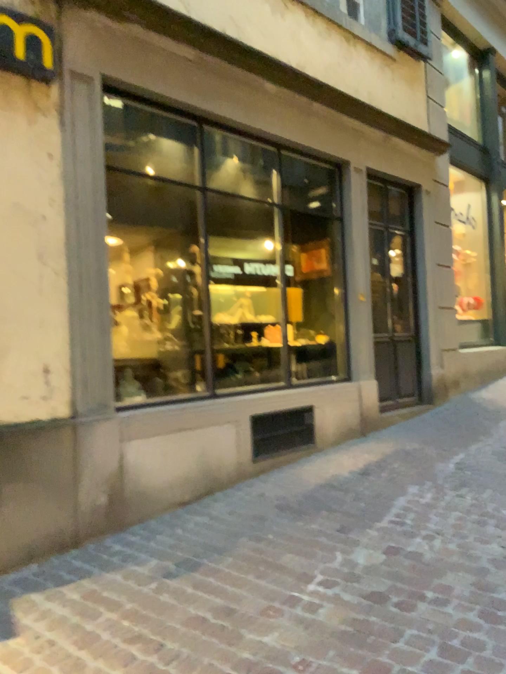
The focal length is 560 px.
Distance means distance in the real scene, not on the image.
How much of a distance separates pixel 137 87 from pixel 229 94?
0.79m

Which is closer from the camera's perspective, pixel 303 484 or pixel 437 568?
pixel 437 568

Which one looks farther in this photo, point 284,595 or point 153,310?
point 153,310

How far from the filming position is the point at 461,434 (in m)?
4.66

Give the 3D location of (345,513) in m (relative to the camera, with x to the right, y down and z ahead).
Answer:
(0.54, 1.06, 3.26)

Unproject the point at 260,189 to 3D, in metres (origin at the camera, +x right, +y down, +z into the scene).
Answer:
(0.07, -1.10, 4.41)

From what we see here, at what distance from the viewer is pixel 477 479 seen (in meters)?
3.62

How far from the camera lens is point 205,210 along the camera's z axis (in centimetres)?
401

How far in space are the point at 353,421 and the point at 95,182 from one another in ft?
9.57

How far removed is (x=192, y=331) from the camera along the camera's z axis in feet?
13.5

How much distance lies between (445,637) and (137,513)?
6.21ft

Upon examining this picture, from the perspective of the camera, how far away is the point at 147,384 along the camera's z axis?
13.4 ft

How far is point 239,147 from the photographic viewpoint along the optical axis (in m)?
4.38

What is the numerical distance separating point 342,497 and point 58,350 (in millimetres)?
1923

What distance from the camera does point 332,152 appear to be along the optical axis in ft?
16.4

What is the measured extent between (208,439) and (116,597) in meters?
1.44

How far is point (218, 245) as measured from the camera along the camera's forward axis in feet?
13.3

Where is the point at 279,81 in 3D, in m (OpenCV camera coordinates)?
(0.22, -1.95, 4.44)

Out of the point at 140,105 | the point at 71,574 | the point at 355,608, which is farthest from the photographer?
the point at 140,105

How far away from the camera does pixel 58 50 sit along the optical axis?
3.11 meters

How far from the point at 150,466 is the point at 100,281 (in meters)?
1.14

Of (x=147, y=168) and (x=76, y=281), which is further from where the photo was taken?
(x=147, y=168)

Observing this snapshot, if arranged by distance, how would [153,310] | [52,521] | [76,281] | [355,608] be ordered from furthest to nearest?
[153,310], [76,281], [52,521], [355,608]
